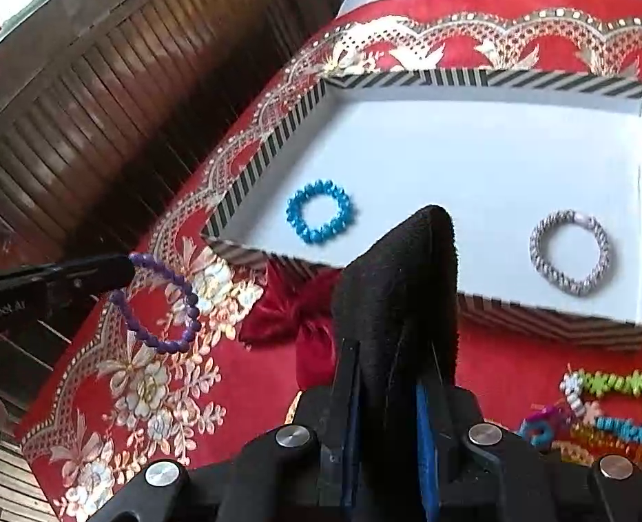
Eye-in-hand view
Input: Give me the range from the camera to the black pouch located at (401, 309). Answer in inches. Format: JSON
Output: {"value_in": 3.8}
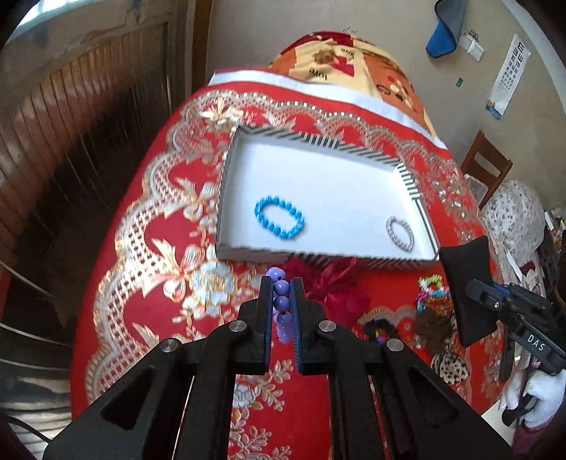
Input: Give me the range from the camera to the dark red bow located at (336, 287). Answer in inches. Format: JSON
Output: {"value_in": 9.1}
